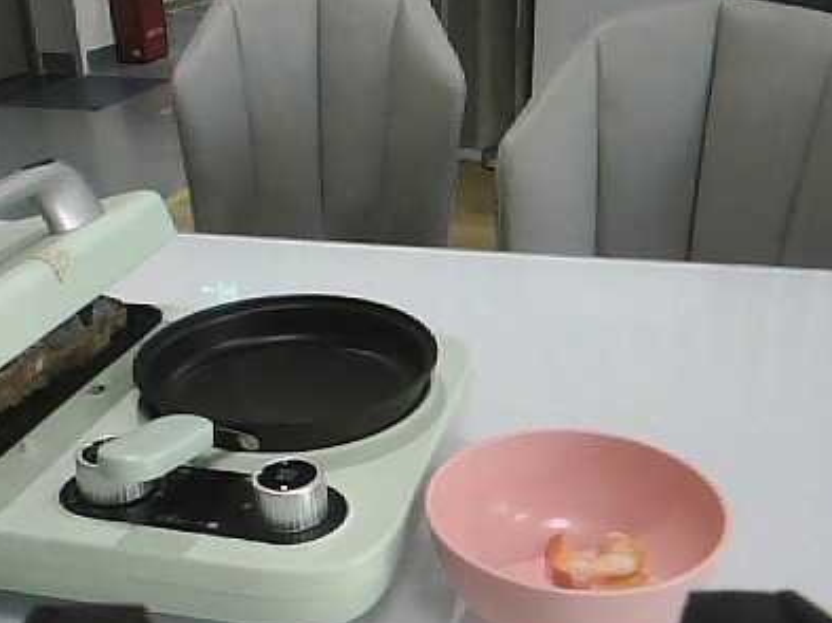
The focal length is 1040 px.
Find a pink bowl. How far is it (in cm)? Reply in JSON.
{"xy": [512, 491], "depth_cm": 50.9}
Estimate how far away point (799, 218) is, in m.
1.240
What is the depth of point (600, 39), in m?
1.298
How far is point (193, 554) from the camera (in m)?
0.431
